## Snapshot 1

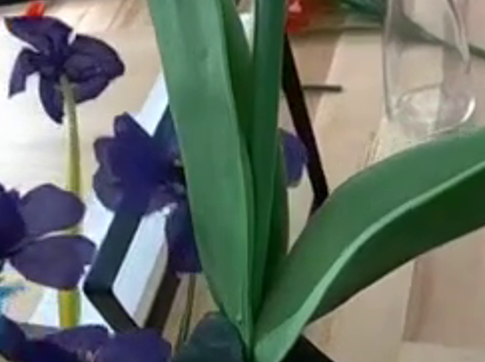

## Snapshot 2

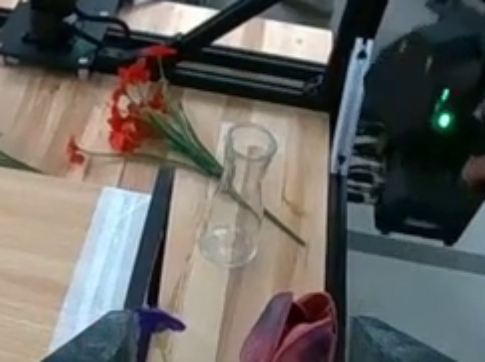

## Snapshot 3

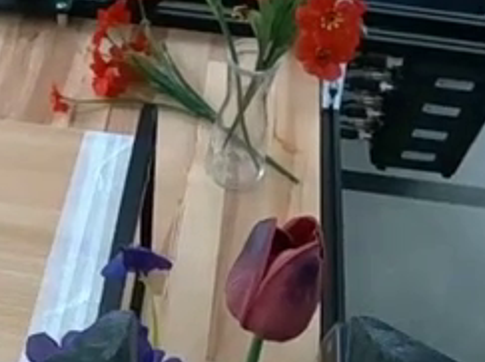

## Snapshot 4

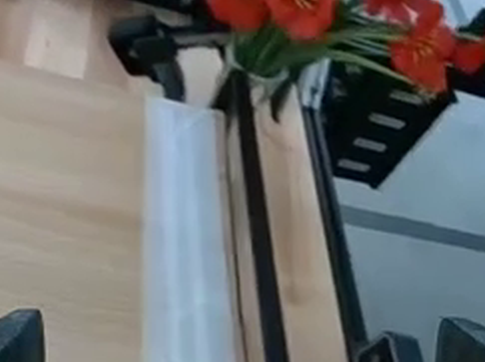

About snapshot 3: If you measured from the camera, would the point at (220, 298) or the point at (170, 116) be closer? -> point at (220, 298)
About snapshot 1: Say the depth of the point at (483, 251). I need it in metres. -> 0.38
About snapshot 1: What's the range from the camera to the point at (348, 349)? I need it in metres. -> 0.36
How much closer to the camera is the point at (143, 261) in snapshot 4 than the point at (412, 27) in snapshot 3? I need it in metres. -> 0.52
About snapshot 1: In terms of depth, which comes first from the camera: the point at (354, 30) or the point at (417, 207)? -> point at (417, 207)
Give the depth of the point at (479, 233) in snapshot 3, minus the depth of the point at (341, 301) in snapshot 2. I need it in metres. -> 1.16
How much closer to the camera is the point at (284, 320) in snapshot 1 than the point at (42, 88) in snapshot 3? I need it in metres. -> 0.61
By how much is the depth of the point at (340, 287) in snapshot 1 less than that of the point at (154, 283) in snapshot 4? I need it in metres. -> 0.21
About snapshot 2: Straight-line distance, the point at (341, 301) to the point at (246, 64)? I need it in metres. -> 0.35
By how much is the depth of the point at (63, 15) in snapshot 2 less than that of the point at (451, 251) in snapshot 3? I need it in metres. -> 0.95
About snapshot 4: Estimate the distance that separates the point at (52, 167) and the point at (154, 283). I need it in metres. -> 0.08
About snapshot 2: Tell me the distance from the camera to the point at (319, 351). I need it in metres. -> 0.23
